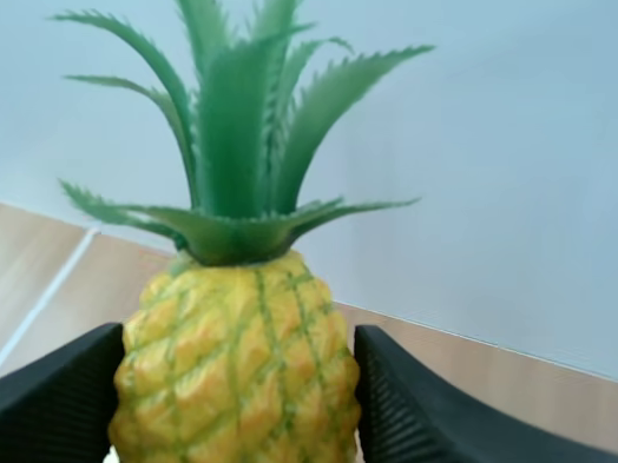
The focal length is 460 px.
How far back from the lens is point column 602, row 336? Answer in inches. Estimated at 13.4 inches.
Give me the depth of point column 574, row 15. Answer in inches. Approximately 6.6 inches.
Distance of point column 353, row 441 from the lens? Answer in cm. Roughly 10.7 centimeters from the viewpoint.
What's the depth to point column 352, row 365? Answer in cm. Somewhere near 10.8 centimeters.
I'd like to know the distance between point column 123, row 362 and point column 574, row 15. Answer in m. roughly 0.189 meters
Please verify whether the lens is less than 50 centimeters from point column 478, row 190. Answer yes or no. Yes
